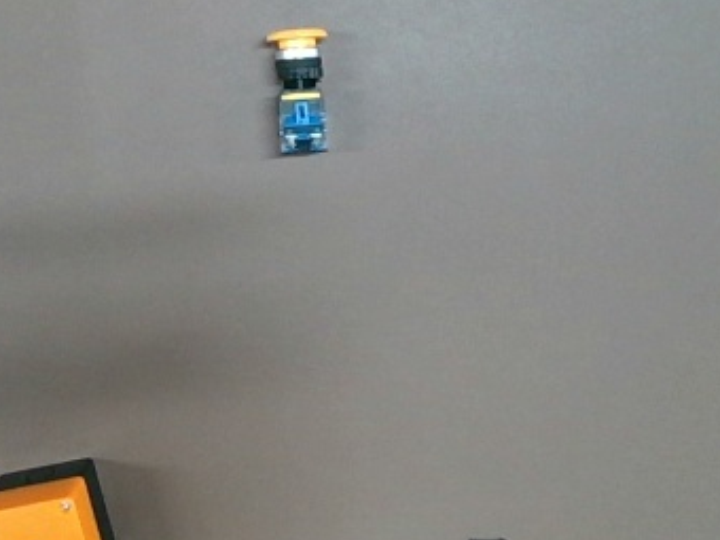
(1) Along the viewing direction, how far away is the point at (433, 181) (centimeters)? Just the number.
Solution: 56.2
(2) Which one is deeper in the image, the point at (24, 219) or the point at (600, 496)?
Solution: point at (600, 496)
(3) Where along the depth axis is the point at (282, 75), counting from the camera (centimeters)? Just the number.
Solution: 51.4
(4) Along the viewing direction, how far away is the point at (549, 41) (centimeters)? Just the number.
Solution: 55.0
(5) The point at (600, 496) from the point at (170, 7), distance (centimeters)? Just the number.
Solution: 46.1
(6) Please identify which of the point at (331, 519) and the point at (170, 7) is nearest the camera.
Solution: point at (170, 7)
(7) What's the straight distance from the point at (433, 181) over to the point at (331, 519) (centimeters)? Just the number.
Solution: 25.7
